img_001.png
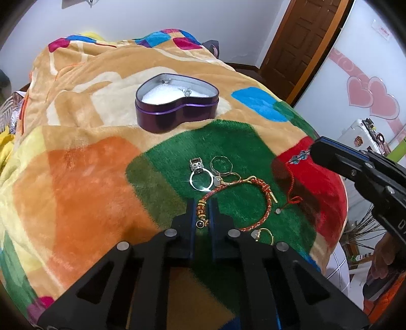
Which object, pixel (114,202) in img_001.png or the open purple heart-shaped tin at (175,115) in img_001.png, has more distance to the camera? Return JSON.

{"value": "open purple heart-shaped tin at (175,115) in img_001.png"}

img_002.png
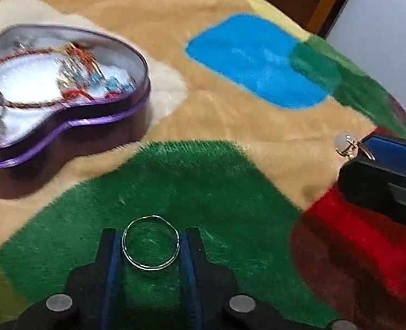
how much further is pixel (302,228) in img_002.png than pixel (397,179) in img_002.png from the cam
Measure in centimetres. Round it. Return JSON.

{"value_cm": 5}

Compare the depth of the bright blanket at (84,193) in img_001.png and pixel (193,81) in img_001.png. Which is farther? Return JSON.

{"value": "pixel (193,81) in img_001.png"}

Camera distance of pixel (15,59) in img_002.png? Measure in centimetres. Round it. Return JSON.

{"value_cm": 16}

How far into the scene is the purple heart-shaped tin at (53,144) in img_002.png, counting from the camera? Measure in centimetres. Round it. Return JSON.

{"value_cm": 13}

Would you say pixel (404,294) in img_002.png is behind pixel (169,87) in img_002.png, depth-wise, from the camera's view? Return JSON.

{"value": false}

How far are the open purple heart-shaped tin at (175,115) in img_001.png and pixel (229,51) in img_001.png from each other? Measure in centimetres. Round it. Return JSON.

{"value_cm": 190}

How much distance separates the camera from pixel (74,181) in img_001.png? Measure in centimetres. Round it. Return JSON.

{"value_cm": 9}

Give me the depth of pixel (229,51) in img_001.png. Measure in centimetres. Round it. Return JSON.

{"value_cm": 151}

